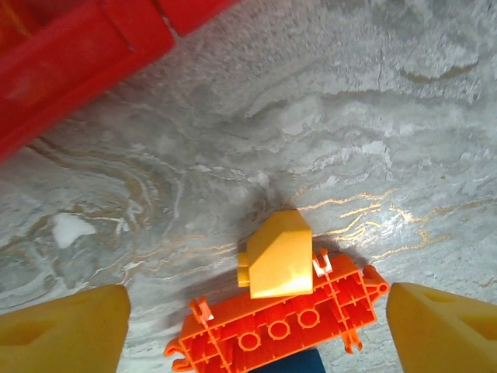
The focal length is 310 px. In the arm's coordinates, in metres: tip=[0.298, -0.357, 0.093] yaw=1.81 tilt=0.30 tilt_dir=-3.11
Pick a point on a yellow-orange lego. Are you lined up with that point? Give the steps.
Yellow-orange lego: pixel (275, 266)
Going straight down, the gripper lands at: (249, 242)
Offset right in the image ≈ 0.011 m
Offset up in the image ≈ -0.007 m
Image right, in the arm's axes = (cos(yaw), sin(yaw)) = (cos(1.81), sin(1.81)) = (-0.237, 0.972)
Image up, in the arm's axes = (-sin(yaw), cos(yaw)) = (-0.972, -0.237)
Move = offset right * image right + offset up * image up = 0.011 * (-0.237, 0.972) + (-0.007) * (-0.972, -0.237) = (0.004, 0.012) m
Target = tip + move = (0.298, -0.357) + (0.004, 0.012) = (0.302, -0.345) m
Distance to move = sqrt(0.004^2 + 0.012^2) = 0.013 m
Lined up (within 0.02 m)? 0.013 < 0.02, so yes
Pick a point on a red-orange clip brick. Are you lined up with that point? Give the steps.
Red-orange clip brick: pixel (235, 336)
Going straight down, the gripper lands at: (249, 242)
Offset right in the image ≈ -0.008 m
Offset up in the image ≈ -0.053 m
Image right, in the arm's axes = (cos(yaw), sin(yaw)) = (cos(1.81), sin(1.81)) = (-0.237, 0.972)
Image up, in the arm's axes = (-sin(yaw), cos(yaw)) = (-0.972, -0.237)
Move = offset right * image right + offset up * image up = -0.008 * (-0.237, 0.972) + (-0.053) * (-0.972, -0.237) = (0.053, 0.005) m
Target = tip + move = (0.298, -0.357) + (0.053, 0.005) = (0.351, -0.352) m
Distance to move = sqrt(0.053^2 + 0.005^2) = 0.053 m
Lined up (within 0.02 m)? 0.053 >= 0.02, so no
